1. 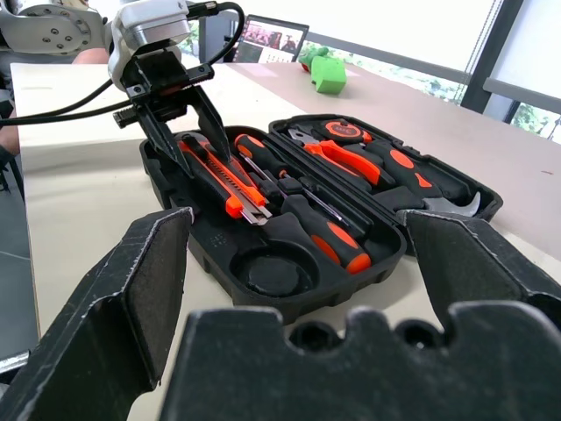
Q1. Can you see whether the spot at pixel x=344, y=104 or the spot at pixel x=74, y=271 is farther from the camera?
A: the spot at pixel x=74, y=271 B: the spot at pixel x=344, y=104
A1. B

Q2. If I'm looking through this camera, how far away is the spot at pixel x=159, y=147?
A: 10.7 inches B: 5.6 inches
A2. A

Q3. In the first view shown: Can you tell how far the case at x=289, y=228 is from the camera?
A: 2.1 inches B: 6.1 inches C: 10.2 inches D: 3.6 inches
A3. C

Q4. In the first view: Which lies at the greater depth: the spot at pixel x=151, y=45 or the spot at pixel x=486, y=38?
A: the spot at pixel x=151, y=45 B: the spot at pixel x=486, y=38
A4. B

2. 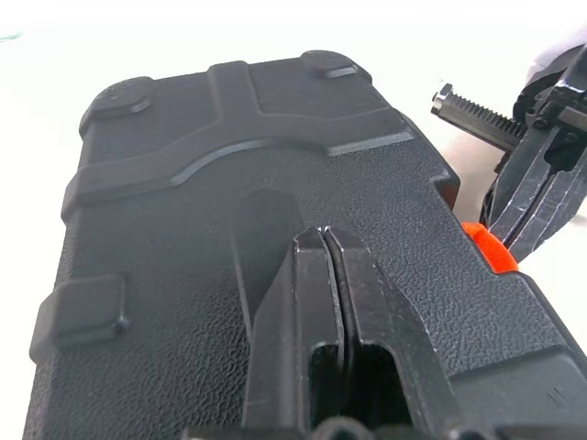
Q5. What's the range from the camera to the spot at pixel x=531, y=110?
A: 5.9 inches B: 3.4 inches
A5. A

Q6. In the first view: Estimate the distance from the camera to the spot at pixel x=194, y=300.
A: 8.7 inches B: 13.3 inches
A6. A

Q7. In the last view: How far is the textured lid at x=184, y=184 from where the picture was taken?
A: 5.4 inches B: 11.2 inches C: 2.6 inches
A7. A

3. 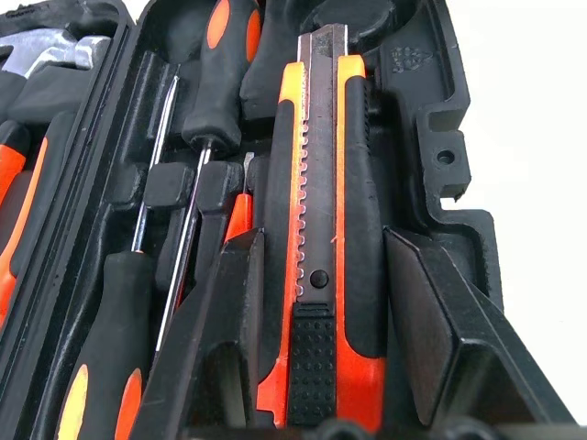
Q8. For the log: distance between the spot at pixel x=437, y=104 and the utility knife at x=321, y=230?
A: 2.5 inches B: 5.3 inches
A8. A

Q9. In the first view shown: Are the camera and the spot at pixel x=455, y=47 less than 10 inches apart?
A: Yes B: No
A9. B

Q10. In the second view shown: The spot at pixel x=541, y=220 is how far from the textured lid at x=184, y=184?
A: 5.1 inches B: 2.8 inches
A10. A

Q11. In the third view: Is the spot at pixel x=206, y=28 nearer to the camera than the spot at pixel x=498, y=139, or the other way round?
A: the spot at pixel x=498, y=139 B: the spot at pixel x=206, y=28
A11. A

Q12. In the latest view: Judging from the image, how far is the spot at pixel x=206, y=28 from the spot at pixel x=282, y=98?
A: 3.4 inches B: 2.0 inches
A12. A

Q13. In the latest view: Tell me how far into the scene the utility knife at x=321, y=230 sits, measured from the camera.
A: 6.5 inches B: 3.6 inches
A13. B

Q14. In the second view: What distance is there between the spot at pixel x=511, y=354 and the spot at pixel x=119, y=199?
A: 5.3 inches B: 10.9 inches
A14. A

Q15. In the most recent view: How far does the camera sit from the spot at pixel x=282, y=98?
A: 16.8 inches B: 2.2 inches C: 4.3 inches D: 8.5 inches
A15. C

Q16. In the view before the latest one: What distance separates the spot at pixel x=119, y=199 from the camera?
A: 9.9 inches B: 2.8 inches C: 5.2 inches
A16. C

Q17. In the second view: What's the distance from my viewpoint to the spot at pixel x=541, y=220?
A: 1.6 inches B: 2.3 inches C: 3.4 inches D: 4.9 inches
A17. D

